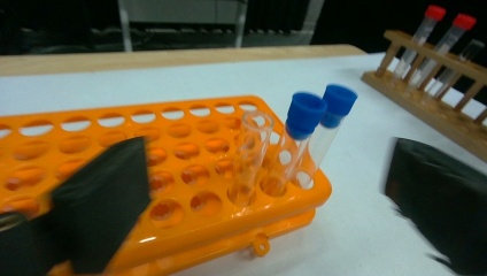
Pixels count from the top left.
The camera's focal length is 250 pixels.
**If this shot were displayed unmirrored, unlike a selfie preview, is the blue cap at (307,110) on the right or left of the red cap at (464,21)?
A) right B) left**
B)

**Between the wooden rack at (464,129) and the image centre, which has the larger pixel x-coordinate, the centre or the object?
A) the object B) the centre**
A)

**With only the camera's flash as light, would the blue cap at (307,110) receive less flash light than the red cap at (464,21)?
A) yes B) no**
B)

**Which of the blue cap at (307,110) or the red cap at (464,21) would a right-to-left scan of the image pass over first?
A) the red cap B) the blue cap**
A)

